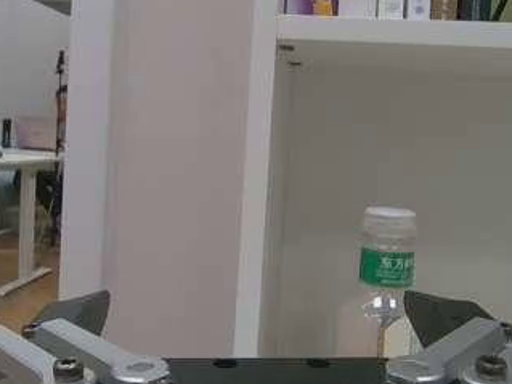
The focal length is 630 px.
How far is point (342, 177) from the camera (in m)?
0.698
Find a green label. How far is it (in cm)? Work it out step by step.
Location: (381, 269)
Edge pixels: (360, 268), (413, 268)
Span in the image = 413 - 360 = 53 px
Real span: about 3.9 cm
Distance = focal length * real span / span in the image = 630 * 3.9 / 53 = 46.4 cm
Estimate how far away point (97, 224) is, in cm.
75.0
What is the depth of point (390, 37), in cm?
45.2
